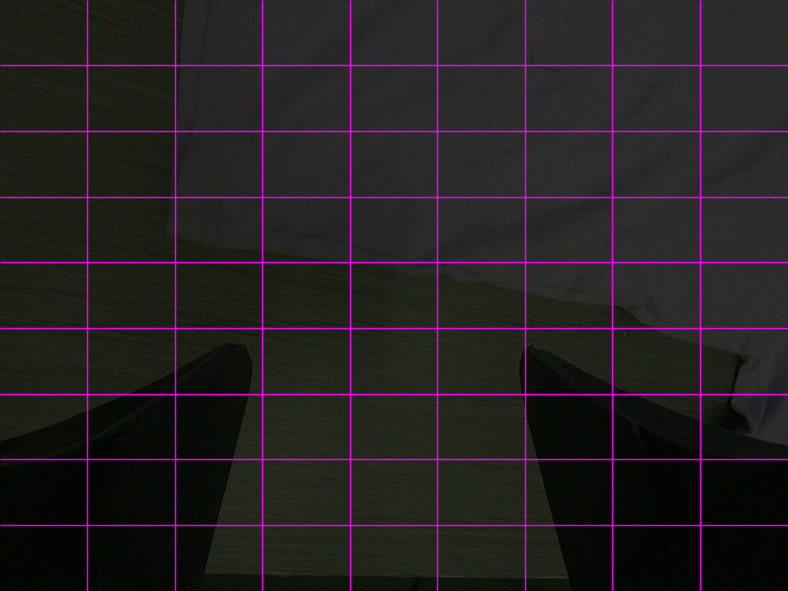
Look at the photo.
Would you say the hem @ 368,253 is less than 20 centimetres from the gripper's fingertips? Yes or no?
Yes

